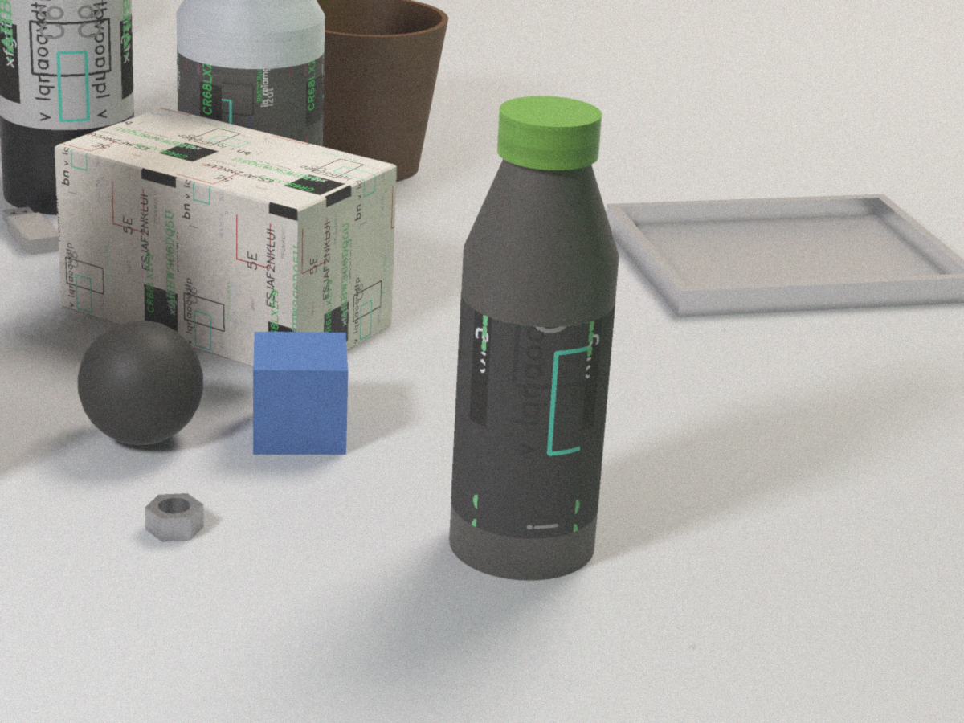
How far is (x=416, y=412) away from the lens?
2.358 ft

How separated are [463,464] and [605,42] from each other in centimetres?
63.3

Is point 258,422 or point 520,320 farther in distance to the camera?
point 258,422

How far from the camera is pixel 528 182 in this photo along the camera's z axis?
22.50 inches

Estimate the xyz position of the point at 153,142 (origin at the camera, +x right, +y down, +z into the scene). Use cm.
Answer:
(-12.8, -8.5, 77.0)

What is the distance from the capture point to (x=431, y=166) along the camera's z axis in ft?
3.181

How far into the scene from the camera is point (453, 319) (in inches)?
31.44

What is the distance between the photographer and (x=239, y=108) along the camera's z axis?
805 millimetres

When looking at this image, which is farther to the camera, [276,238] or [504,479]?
[276,238]

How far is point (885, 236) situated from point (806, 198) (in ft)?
0.138

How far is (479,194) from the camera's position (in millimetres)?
937

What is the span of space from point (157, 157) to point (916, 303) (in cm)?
32.3

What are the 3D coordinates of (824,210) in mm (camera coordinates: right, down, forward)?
(160, -70, 921)

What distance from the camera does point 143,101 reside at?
3.419 ft

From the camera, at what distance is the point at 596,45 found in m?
1.189

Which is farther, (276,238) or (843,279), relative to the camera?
(843,279)

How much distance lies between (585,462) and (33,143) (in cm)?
37.4
